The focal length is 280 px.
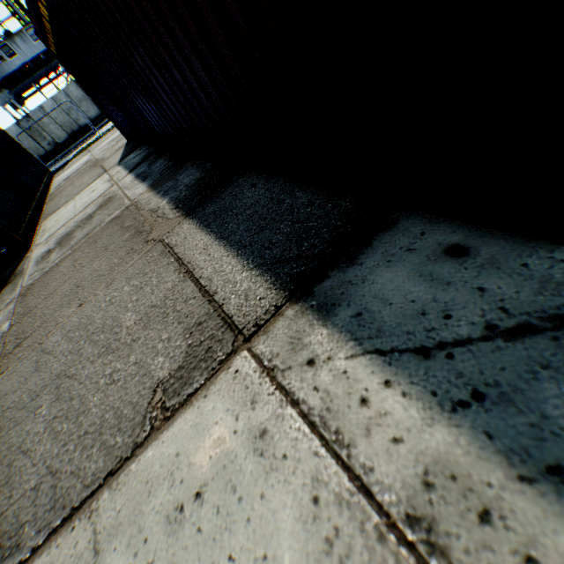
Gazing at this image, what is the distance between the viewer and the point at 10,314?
3.72 meters

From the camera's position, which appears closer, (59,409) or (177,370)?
(177,370)

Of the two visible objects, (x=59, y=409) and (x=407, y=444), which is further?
(x=59, y=409)

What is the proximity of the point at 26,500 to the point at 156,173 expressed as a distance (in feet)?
14.9

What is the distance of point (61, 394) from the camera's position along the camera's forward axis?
6.68 ft

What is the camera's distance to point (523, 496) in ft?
2.47

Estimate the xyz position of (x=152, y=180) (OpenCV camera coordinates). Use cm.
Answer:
(-212, -167, 464)

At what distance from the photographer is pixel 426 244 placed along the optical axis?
4.56 feet

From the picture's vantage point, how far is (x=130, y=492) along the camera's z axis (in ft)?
4.25

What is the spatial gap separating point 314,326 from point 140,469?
3.52 ft

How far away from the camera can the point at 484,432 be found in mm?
868

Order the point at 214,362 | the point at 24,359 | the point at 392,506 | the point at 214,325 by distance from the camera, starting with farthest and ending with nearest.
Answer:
the point at 24,359, the point at 214,325, the point at 214,362, the point at 392,506

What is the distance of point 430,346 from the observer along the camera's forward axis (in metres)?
1.09

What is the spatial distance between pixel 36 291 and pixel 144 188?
83.2 inches

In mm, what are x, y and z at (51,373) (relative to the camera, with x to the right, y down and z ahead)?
(-1867, 739, 2285)

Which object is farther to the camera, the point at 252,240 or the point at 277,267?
the point at 252,240

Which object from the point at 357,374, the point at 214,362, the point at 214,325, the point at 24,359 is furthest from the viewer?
the point at 24,359

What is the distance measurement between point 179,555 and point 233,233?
192 cm

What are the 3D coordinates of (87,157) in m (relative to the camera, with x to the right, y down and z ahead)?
(-8.47, -5.44, 12.30)

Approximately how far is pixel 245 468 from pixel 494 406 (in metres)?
0.92

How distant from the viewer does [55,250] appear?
15.5 feet

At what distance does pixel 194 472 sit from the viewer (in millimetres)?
1213

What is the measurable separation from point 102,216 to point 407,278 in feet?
16.5
